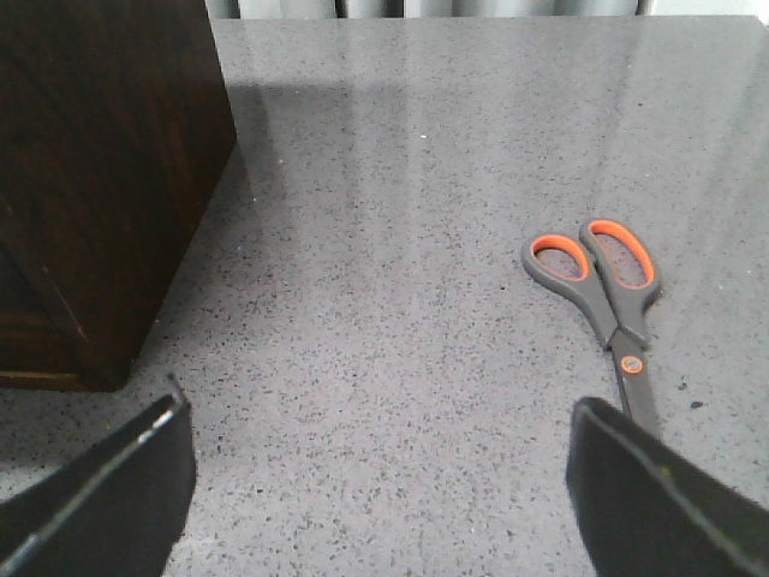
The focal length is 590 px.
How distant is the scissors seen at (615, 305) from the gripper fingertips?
roughly 0.256 meters
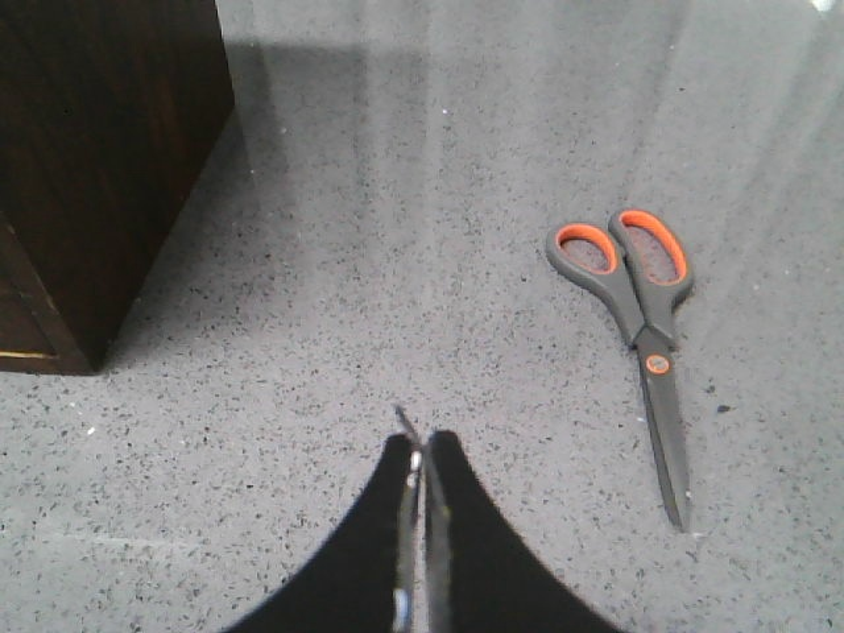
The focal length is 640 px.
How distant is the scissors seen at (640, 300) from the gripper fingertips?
roughly 0.259 meters
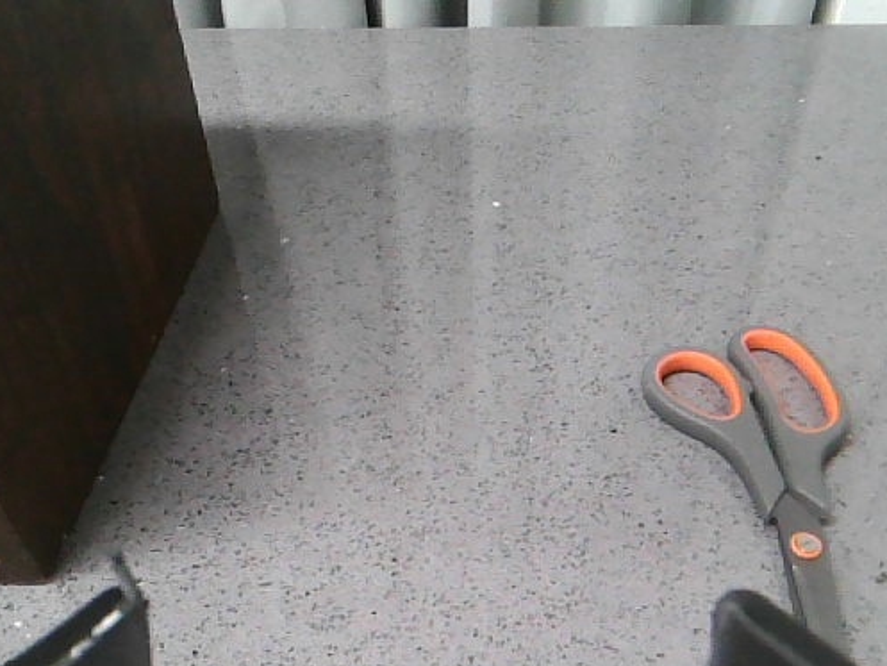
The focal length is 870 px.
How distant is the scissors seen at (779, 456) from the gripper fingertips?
roughly 0.258 meters
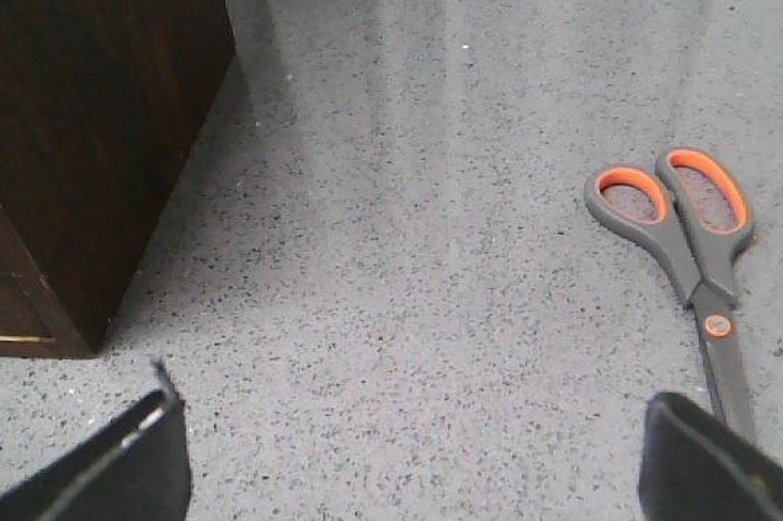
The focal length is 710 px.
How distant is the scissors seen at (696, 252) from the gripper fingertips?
roughly 0.256 meters
